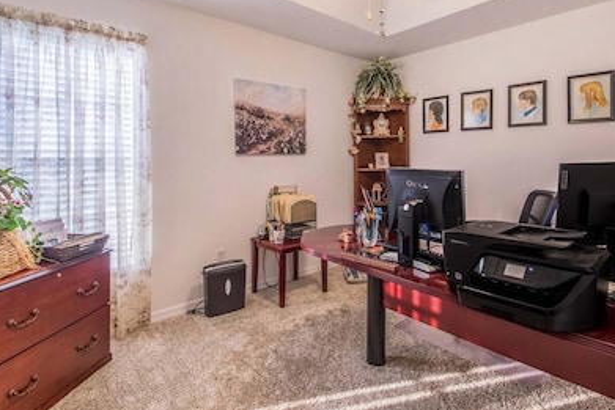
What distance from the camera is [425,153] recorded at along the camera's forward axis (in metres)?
3.90

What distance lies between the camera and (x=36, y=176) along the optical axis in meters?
2.47

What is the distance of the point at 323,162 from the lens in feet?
13.3

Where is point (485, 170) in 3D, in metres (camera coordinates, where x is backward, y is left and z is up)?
(-3.38, -1.74, 0.35)

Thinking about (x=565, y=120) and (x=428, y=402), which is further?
(x=565, y=120)

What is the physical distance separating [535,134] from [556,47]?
0.73 m

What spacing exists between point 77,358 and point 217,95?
6.90ft

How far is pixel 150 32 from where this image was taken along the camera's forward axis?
282cm

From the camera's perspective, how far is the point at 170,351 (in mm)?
2630

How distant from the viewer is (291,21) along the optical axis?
3.07m

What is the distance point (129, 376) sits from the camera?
7.75 feet

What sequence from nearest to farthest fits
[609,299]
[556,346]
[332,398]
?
1. [609,299]
2. [556,346]
3. [332,398]

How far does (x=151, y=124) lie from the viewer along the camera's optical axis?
9.58ft

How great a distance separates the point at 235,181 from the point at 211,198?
0.27m

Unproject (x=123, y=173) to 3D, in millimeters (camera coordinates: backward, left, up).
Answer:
(-2792, 1310, 256)

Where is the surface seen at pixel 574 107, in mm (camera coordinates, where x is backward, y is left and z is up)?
(-2687, -2176, 796)

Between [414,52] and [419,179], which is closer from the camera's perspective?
[419,179]

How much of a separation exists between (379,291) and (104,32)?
2.56m

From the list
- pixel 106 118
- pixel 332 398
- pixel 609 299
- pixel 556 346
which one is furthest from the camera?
pixel 106 118

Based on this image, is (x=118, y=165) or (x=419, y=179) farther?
(x=118, y=165)

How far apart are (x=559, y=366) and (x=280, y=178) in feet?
8.90

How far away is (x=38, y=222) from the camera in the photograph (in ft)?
7.53

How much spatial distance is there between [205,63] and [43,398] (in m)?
2.44
